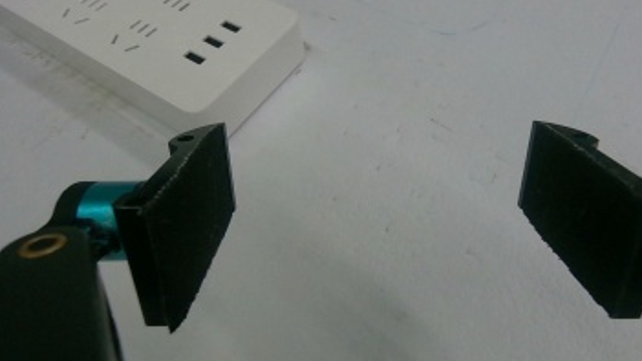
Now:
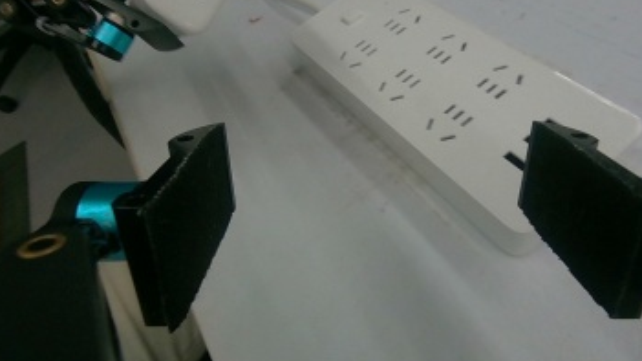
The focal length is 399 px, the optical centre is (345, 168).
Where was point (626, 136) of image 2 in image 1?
[285, 24]
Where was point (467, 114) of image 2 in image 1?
[152, 26]
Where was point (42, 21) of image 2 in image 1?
moved
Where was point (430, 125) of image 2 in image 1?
[115, 40]
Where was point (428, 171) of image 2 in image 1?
[121, 86]
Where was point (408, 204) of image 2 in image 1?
[112, 126]
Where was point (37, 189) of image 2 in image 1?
out of view
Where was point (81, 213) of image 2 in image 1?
on the gripper
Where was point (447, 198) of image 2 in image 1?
[148, 112]
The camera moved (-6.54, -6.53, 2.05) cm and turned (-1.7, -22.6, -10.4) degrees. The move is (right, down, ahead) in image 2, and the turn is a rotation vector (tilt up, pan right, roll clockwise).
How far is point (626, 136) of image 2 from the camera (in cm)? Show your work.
In image 1: (285, 24)
Lens distortion: small
Corrected for the turn = (285, 24) rotated by (1.7, 22.6, 10.4) degrees = (474, 11)
Shift in x = 474 − 626 = -152 px
Pixels from centre = 474 − 345 = 129 px
Depth = (focal length × move right − pixels from centre × move ahead) ÷ shift = (399 × (-6.54) − 129 × 2.05) ÷ (-152) = (-2609.46 − 264.45) ÷ (-152) = -2873.91 ÷ (-152) = 18.9 cm
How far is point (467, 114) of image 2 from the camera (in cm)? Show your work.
In image 1: (152, 26)
Lens distortion: small
Corrected for the turn = (152, 26) rotated by (1.7, 22.6, 10.4) degrees = (347, 9)
Shift in x = 347 − 467 = -120 px
Pixels from centre = 347 − 345 = 2 px
Depth = (focal length × move right − pixels from centre × move ahead) ÷ shift = (399 × (-6.54) − 2 × 2.05) ÷ (-120) = (-2609.46 − 4.1) ÷ (-120) = -2613.56 ÷ (-120) = 21.8 cm
